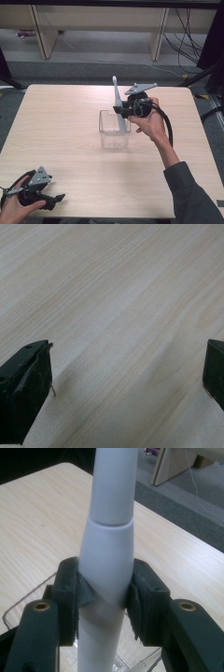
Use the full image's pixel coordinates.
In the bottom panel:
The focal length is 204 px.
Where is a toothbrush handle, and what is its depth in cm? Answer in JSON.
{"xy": [107, 554], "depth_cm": 8.0}
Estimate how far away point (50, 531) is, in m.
0.38
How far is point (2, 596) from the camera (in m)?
0.30
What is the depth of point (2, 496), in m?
0.45
